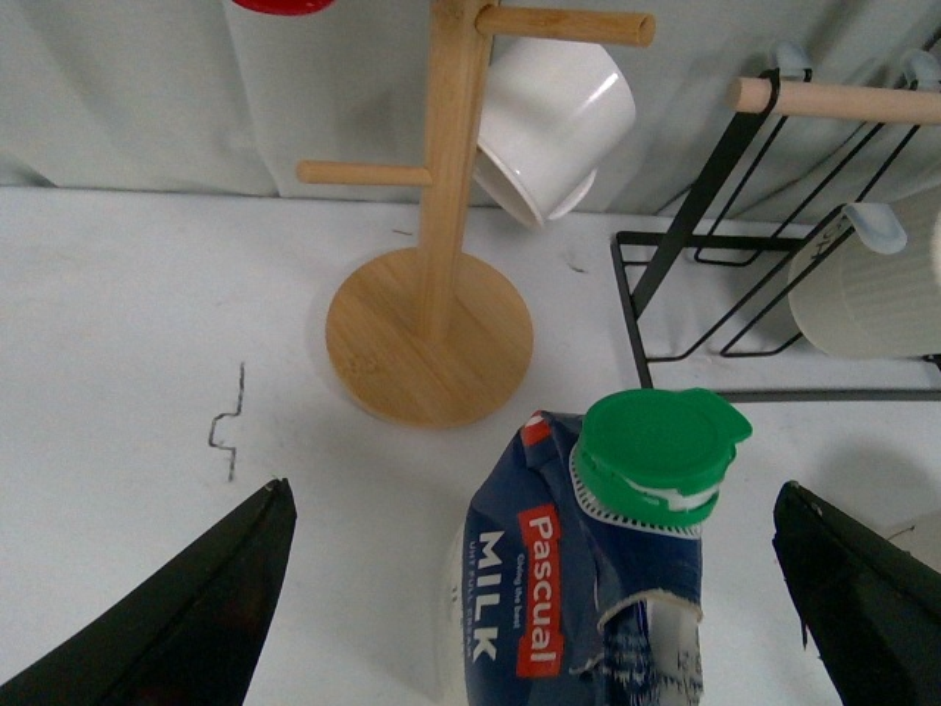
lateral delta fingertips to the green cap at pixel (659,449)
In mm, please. Right by 29 millimetres.
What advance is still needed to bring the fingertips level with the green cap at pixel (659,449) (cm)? 1.5 centimetres.
